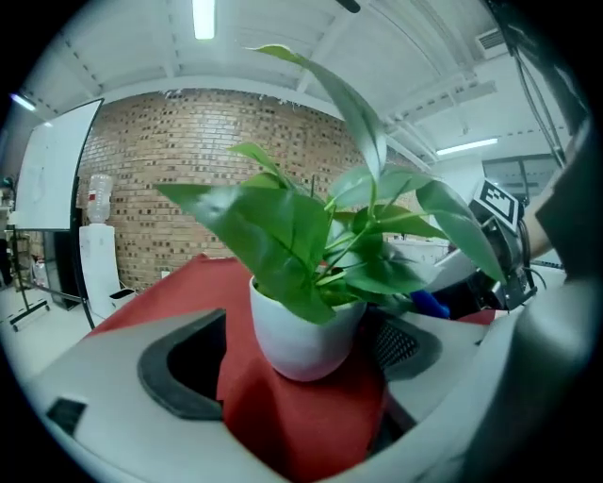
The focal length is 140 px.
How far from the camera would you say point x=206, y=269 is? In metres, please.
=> Approx. 0.35 meters
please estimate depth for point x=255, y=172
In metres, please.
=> Approx. 1.40 meters
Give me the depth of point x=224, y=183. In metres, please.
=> Approx. 1.29 meters
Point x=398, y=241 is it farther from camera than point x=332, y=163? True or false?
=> True
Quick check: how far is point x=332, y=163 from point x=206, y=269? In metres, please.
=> Approx. 1.89 meters
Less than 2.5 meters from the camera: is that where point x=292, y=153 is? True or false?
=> True
